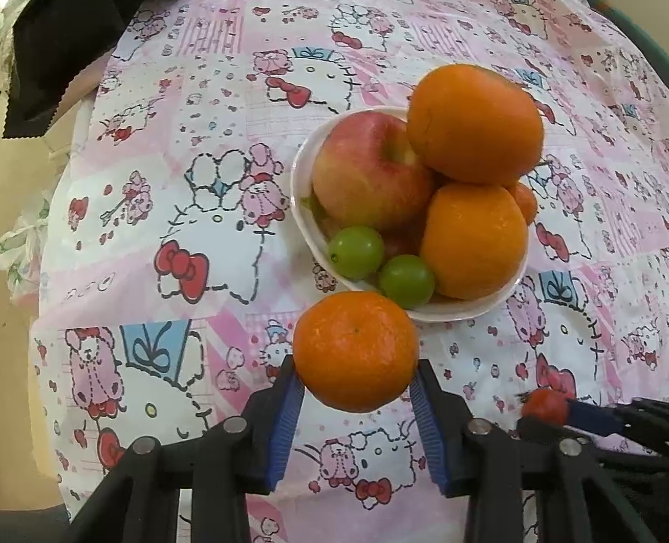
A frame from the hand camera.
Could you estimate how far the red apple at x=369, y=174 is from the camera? 6.8 inches
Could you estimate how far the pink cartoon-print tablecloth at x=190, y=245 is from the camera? 7.8 inches
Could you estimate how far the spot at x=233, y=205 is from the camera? 8.9 inches
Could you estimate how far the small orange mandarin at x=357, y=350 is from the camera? 3.8 inches
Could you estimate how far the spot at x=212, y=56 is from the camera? 11.4 inches
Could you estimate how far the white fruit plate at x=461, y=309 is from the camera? 7.7 inches
